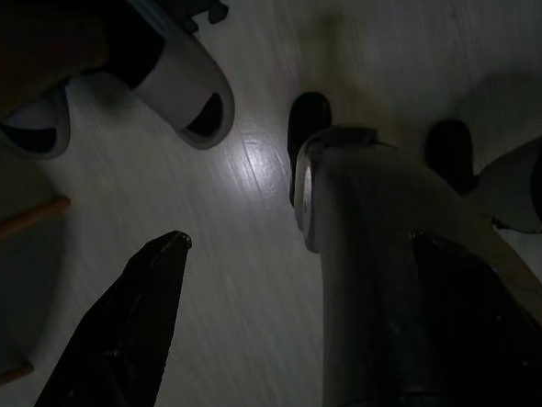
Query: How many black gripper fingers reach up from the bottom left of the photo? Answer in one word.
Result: One
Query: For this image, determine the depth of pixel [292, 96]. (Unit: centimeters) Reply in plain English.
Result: Pixel [292, 96] lies at roughly 54.4 cm from the camera.
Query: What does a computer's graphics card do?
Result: It does the calculations needed to draw images and send them to the screen.
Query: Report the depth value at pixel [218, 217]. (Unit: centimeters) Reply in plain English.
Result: The z-distance from the camera to pixel [218, 217] is 59.9 cm.
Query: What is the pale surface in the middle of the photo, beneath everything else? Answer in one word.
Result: Floor
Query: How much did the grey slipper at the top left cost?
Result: I can't tell what it cost from a photo.
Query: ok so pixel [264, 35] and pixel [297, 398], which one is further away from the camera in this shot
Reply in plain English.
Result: Between pixel [264, 35] and pixel [297, 398], the object deeper in the scene is pixel [297, 398].
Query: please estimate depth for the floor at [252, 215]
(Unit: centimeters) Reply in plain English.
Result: From where the picture was taken, the floor at [252, 215] is about 59.7 cm away.
